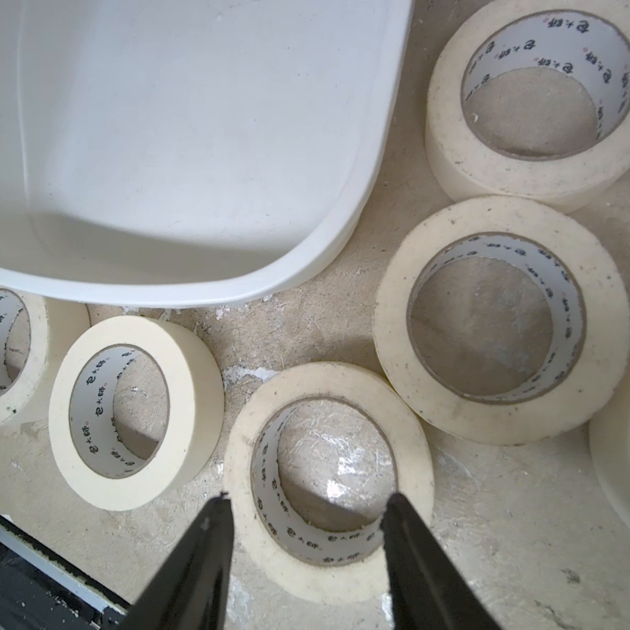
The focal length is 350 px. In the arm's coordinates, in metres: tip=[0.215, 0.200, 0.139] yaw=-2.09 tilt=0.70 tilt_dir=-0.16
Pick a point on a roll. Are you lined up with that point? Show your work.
Roll: pixel (608, 44)
Going straight down, the gripper lands at: (365, 441)
Offset right in the picture ≈ 0.136 m
Offset up in the picture ≈ 0.196 m
Picture right, in the arm's axes = (cos(yaw), sin(yaw)) = (cos(-2.09), sin(-2.09)) = (-0.496, -0.868)
Picture up, in the arm's axes = (-sin(yaw), cos(yaw)) = (0.868, -0.496)
Move = offset right · picture right + offset up · picture up = 0.136 · (-0.496, -0.868) + 0.196 · (0.868, -0.496) = (0.103, -0.215) m
Target = tip + move = (0.215, 0.200) + (0.103, -0.215) = (0.318, -0.015) m
Length of the move = √(0.103² + (-0.215)²) = 0.238 m
Lined up (within 0.02 m)? 0.238 ≥ 0.02, so no
